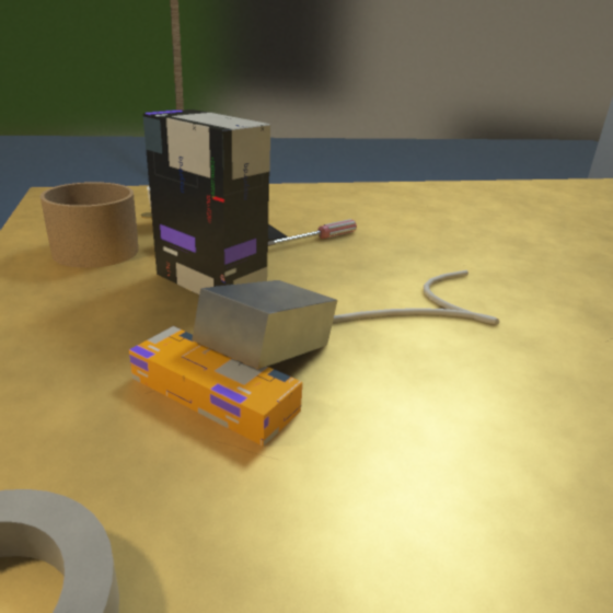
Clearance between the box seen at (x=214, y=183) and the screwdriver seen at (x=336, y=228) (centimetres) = 7.4
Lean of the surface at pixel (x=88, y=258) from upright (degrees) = 2
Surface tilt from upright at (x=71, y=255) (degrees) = 1
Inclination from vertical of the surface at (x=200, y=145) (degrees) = 0
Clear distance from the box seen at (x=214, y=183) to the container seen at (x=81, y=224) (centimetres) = 5.1
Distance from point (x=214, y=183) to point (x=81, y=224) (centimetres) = 17.3
